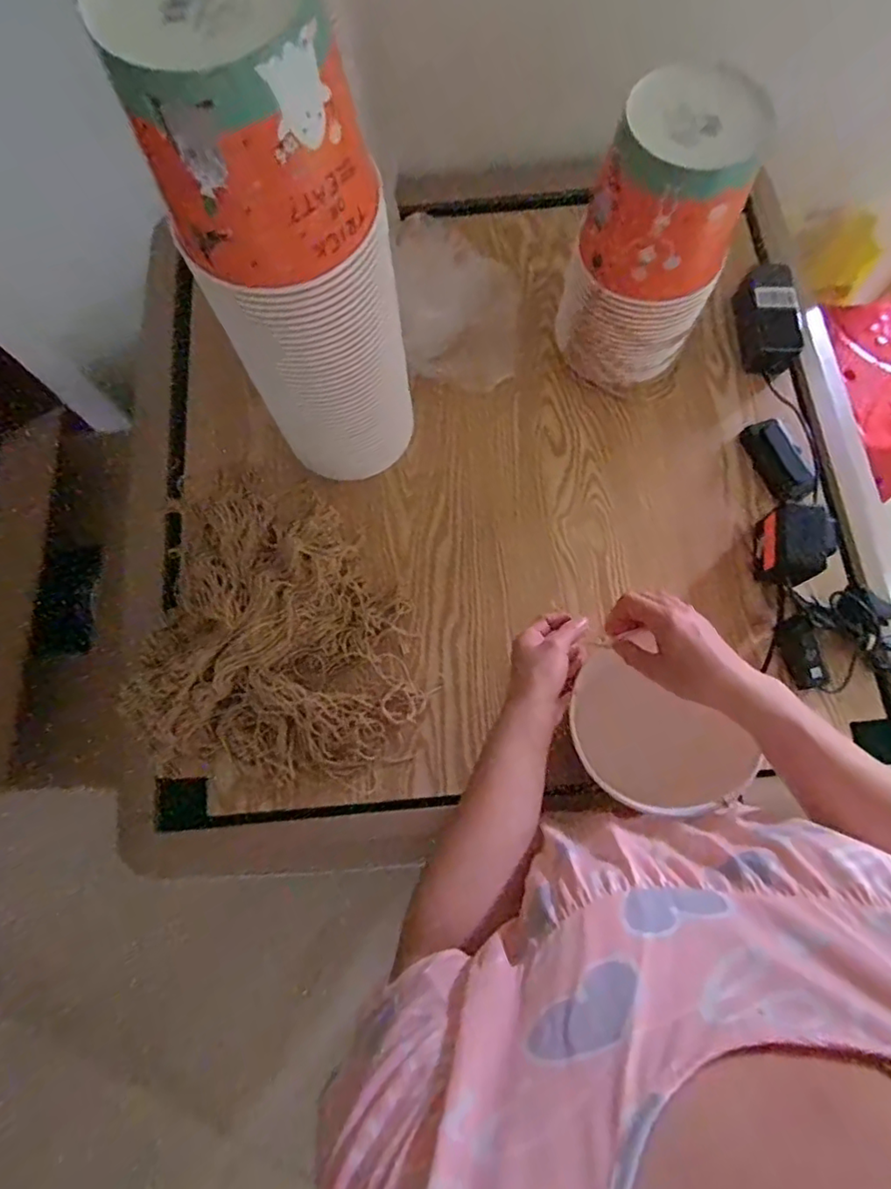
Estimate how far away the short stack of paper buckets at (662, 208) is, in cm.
59.6
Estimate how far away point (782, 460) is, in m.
0.658
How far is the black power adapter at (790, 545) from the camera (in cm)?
62.0
